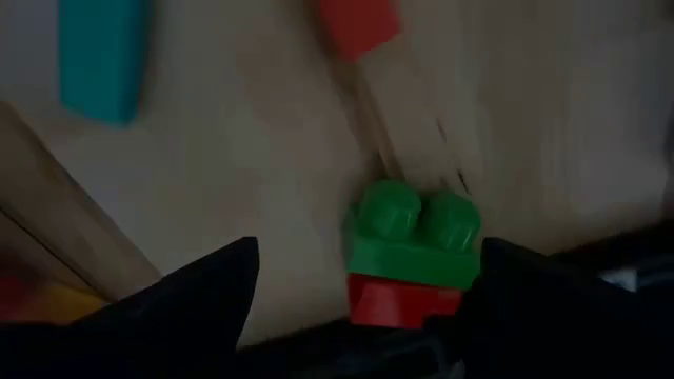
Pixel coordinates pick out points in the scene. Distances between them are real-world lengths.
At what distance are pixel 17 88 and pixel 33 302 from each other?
11.0cm

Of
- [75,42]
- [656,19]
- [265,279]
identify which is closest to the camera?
[75,42]

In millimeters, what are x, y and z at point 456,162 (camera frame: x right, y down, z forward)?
(57, -14, 168)

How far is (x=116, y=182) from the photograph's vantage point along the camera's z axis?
0.163 meters

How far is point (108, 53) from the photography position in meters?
0.121

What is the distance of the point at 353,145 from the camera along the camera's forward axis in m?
0.161

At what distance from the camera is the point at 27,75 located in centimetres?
13.6

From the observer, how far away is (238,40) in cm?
13.4

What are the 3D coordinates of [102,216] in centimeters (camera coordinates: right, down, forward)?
(-12.0, 1.3, 17.2)

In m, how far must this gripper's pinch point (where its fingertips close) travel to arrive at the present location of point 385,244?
0.044

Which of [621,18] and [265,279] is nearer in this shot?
[621,18]

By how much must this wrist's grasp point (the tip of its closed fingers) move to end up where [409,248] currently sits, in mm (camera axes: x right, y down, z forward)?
(20, 8, 45)

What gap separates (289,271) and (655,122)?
201 mm

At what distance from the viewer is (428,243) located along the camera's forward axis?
0.158m

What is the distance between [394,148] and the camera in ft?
0.534

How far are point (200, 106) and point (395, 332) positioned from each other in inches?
6.60

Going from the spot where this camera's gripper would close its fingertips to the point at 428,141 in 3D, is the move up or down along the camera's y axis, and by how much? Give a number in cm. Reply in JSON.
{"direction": "up", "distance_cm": 4.2}

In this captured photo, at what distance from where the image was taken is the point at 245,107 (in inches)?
5.85

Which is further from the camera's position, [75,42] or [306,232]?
[306,232]

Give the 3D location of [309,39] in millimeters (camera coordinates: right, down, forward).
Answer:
(-12, -60, 136)

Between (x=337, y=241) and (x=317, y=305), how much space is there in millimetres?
52

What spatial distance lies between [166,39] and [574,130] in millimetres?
184

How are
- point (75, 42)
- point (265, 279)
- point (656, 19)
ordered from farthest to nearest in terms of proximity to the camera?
point (265, 279)
point (656, 19)
point (75, 42)

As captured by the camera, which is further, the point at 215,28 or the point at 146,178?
the point at 146,178

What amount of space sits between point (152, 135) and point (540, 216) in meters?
0.202

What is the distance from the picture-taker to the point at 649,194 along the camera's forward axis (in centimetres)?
18.6

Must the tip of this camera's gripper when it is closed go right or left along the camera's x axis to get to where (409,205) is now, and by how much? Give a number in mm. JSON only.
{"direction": "right", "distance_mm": 20}
